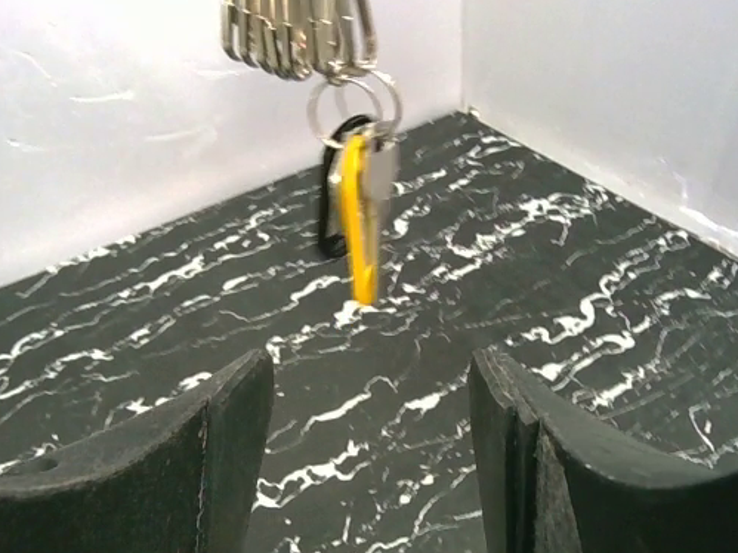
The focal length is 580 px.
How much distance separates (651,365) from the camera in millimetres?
471

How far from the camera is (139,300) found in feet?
1.92

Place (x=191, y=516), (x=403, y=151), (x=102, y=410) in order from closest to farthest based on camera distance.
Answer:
(x=191, y=516) → (x=102, y=410) → (x=403, y=151)

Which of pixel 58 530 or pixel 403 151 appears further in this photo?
pixel 403 151

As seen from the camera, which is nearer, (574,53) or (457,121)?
(574,53)

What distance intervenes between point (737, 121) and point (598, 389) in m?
0.31

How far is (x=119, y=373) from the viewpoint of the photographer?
515 mm

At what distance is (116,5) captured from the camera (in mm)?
576

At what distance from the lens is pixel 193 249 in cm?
64.3

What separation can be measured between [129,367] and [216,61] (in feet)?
1.14

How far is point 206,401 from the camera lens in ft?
0.34

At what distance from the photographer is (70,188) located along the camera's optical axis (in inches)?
25.25

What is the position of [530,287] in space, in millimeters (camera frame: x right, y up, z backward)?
(156, -11, -554)

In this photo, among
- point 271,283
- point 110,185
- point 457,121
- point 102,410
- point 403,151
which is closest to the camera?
point 102,410

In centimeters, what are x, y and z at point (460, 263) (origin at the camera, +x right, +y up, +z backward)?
(9.4, 1.3, -58.9)

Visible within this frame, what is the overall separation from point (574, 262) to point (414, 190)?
21.3 cm

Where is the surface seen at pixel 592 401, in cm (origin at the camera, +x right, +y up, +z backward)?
(17.7, -9.9, -44.9)

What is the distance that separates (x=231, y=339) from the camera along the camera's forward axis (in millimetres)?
534

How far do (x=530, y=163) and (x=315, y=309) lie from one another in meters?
0.35

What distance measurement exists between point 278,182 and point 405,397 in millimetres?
367

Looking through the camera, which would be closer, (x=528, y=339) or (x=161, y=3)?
(x=528, y=339)

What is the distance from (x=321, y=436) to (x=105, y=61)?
43.2cm

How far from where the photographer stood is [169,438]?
86 millimetres
